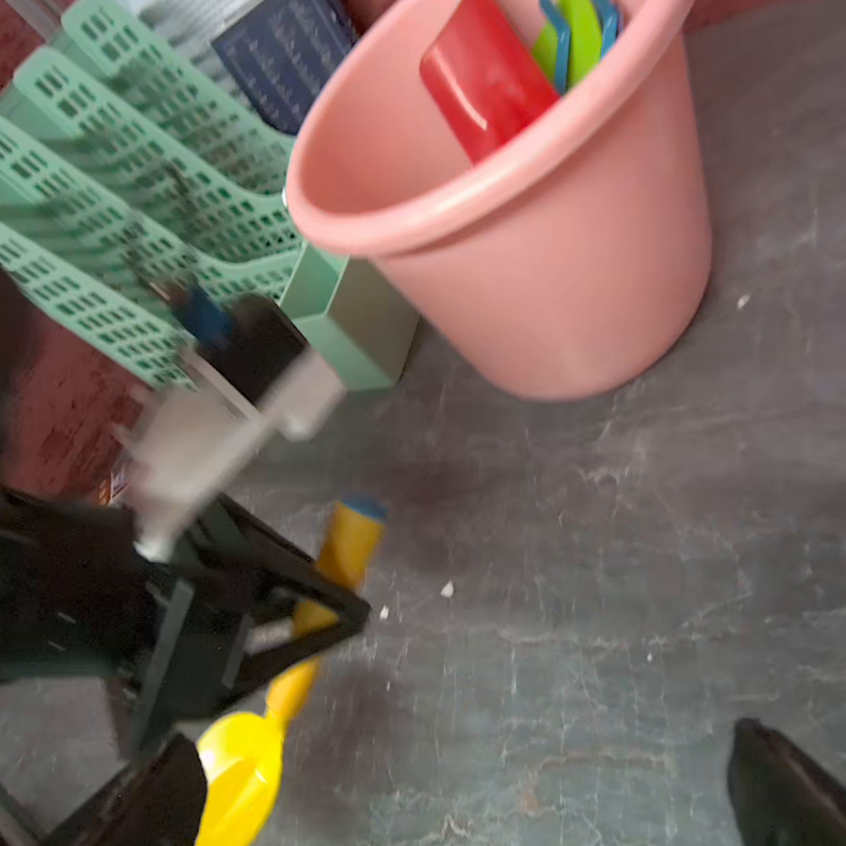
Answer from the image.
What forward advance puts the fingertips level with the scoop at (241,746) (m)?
0.120 meters

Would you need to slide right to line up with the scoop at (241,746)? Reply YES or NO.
NO

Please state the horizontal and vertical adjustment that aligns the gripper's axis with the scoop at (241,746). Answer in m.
left 0.106 meters and down 0.156 meters

